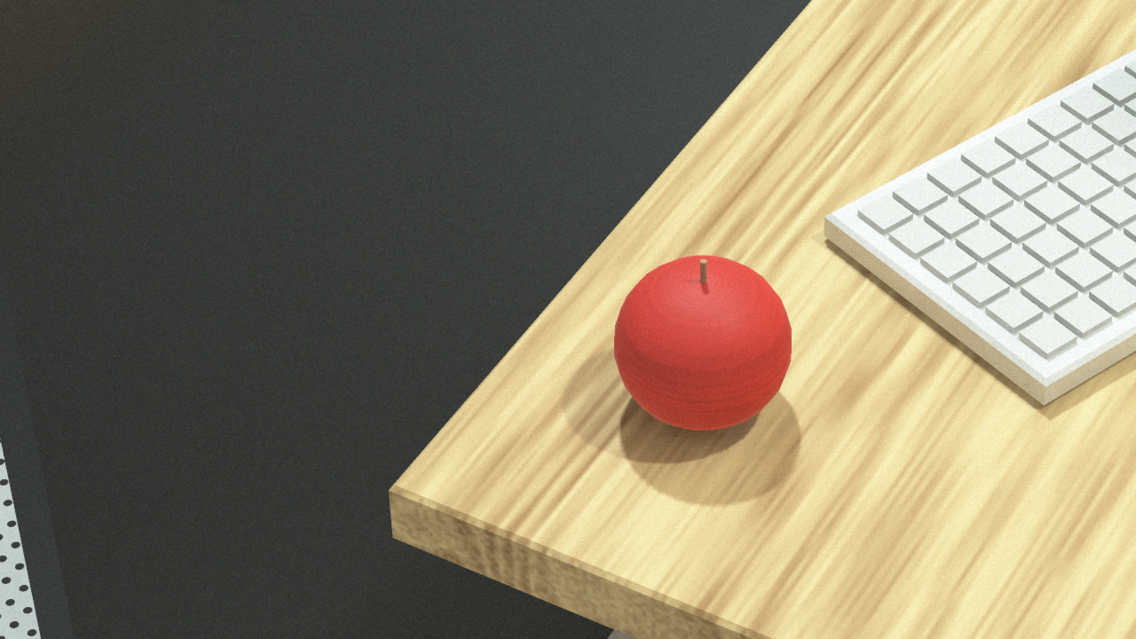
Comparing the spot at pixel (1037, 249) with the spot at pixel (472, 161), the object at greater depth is the spot at pixel (472, 161).
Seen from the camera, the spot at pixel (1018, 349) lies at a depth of 123 centimetres.
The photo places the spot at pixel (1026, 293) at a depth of 125 centimetres.
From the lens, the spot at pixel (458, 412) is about 124 centimetres away.
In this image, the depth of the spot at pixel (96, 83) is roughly 125 centimetres.
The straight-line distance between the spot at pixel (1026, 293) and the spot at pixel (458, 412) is 23 centimetres.
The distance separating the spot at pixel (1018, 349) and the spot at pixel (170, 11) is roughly 36 centimetres.
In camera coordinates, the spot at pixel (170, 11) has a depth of 128 centimetres.
